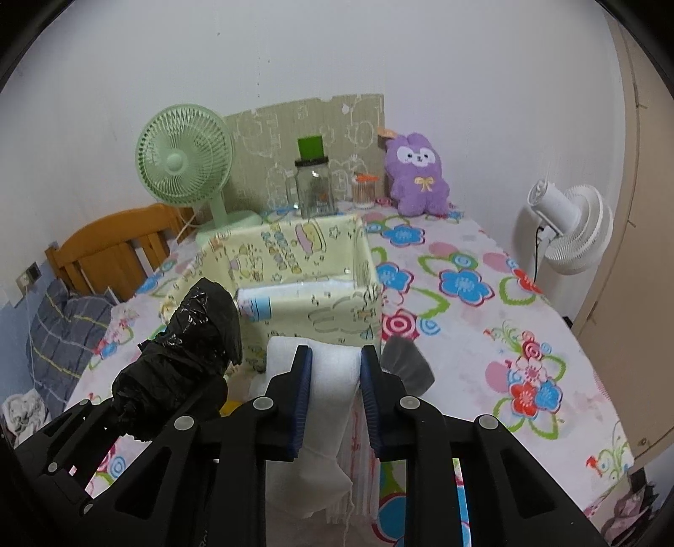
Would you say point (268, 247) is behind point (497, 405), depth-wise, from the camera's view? Yes
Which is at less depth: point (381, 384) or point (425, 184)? Point (381, 384)
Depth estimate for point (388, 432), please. ~66 mm
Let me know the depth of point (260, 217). ~619 mm
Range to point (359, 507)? ~123 mm
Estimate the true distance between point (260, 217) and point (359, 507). ~625 mm
